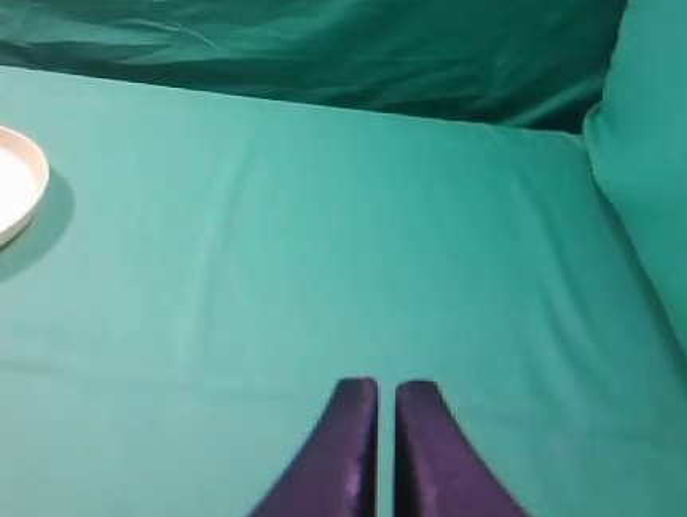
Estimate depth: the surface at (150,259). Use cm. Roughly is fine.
57cm

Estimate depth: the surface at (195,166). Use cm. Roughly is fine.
66cm

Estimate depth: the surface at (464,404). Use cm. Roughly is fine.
48cm

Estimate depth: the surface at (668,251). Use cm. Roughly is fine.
53cm

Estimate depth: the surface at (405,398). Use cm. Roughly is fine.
11cm

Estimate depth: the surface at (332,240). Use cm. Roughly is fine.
60cm

